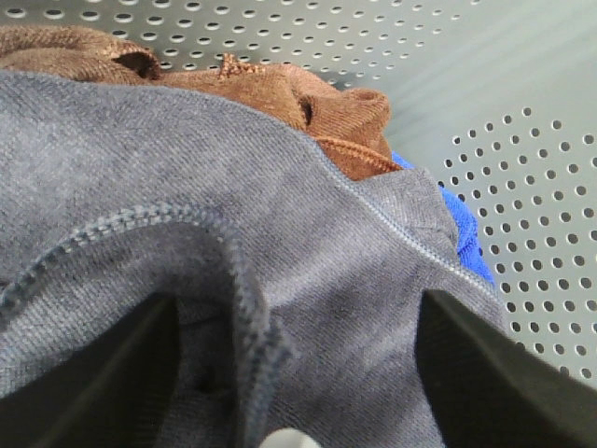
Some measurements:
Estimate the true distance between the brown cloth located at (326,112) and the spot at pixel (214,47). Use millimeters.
~53 mm
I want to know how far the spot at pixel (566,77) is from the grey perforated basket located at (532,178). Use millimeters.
~49 mm
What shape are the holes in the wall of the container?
The holes are small and round.
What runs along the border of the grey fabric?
A raised, stitched seam runs along its border.
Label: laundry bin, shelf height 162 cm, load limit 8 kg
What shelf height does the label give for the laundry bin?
162 cm
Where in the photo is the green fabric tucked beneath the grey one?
That fabric is blue, not green; it's on the right.
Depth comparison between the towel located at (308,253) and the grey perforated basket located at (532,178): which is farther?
The grey perforated basket
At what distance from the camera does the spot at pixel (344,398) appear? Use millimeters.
~176 mm
